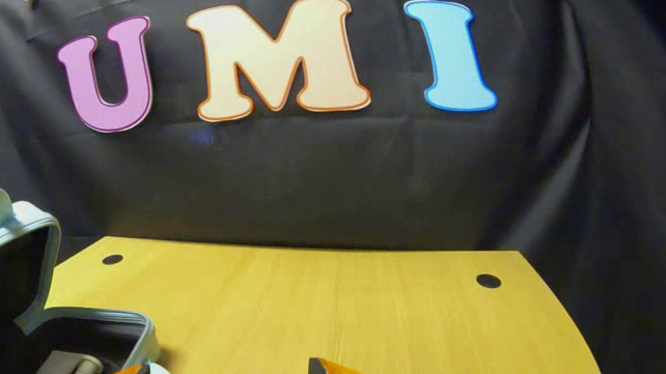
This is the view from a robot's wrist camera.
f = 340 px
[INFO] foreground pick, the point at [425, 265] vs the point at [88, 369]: the point at [88, 369]
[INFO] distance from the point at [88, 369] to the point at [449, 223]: 799 mm
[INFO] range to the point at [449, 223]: 788 mm
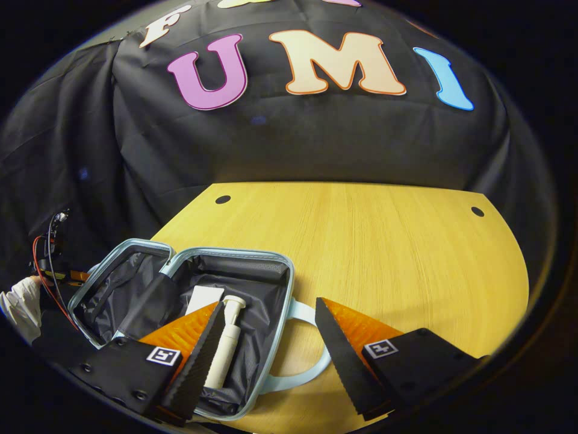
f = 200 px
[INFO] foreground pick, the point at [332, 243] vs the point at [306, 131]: the point at [332, 243]
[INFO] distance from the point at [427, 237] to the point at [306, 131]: 484 mm
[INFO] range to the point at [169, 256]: 299 mm
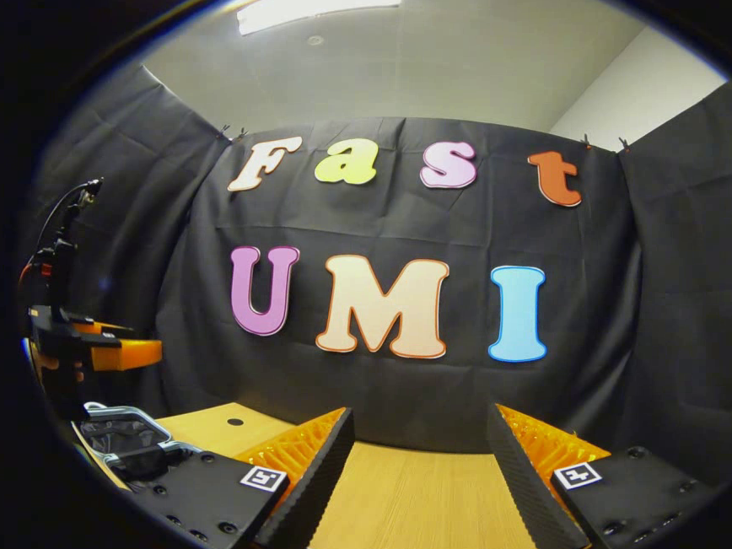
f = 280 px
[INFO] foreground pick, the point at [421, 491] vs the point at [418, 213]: the point at [421, 491]
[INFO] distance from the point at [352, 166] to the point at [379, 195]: 205 mm
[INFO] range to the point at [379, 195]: 908 mm
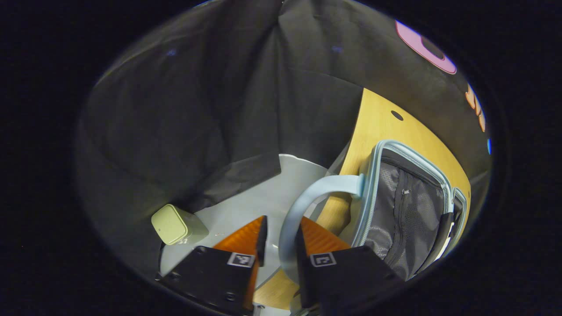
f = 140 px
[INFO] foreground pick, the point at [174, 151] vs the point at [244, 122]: the point at [174, 151]
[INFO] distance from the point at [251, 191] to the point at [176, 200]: 485 mm
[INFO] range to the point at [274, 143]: 802 mm
